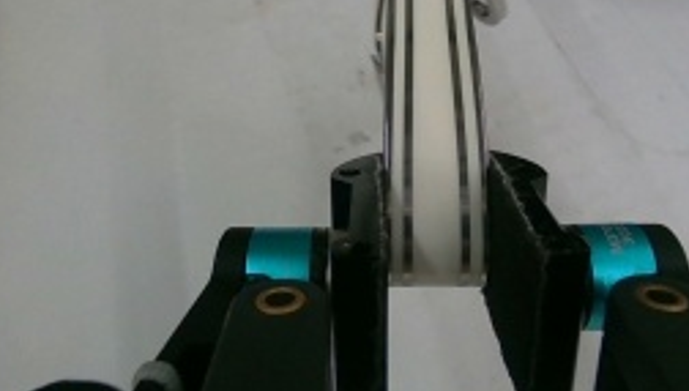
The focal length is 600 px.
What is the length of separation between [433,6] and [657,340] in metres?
0.064

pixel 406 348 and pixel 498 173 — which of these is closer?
pixel 498 173

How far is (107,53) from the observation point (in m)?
0.297

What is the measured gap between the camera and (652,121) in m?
0.239

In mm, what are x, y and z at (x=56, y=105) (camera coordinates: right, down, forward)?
(-136, -43, 285)

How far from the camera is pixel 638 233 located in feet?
0.257

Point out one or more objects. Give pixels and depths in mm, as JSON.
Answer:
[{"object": "white key fob", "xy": [427, 102], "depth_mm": 89}]

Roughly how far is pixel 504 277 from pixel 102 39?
0.277 meters

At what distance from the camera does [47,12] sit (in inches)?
12.50

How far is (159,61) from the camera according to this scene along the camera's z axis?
0.290 metres

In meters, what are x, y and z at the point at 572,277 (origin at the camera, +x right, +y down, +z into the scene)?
(0.028, 0.010, 0.071)

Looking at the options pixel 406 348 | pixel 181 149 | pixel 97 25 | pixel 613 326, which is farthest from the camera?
pixel 97 25

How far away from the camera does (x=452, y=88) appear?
90mm

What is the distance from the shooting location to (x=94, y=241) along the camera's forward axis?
9.71 inches

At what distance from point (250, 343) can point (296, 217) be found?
178mm

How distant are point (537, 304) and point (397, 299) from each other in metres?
0.147

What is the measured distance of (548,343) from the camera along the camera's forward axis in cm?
7.5

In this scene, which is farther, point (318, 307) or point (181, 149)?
point (181, 149)
